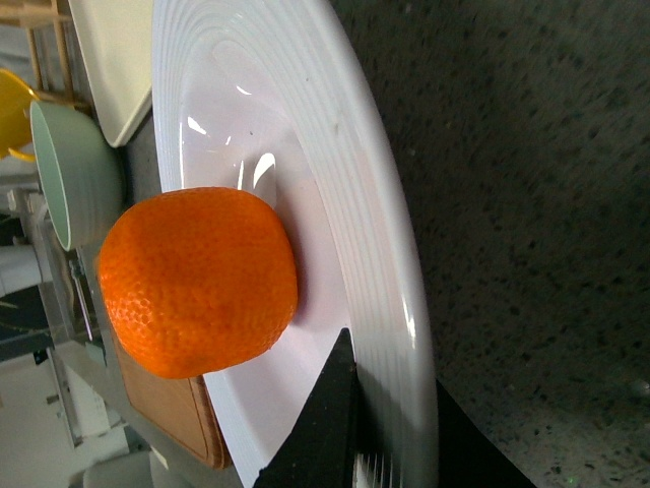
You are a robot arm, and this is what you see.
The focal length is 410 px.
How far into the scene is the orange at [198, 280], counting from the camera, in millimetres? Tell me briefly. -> I'd estimate 125 mm.
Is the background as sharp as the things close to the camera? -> No, the background looks softer and blurrier than the nearby things.
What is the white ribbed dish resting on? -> The white dish is resting on a dark speckled countertop.
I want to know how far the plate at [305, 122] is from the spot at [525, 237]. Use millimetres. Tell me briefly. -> Best guess: 67 mm.
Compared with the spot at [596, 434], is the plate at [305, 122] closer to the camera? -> Yes
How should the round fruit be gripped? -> Gently, around its sides, without squeezing hard.
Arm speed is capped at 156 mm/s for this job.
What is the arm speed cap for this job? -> The arm speed is capped at 156 mm/s.
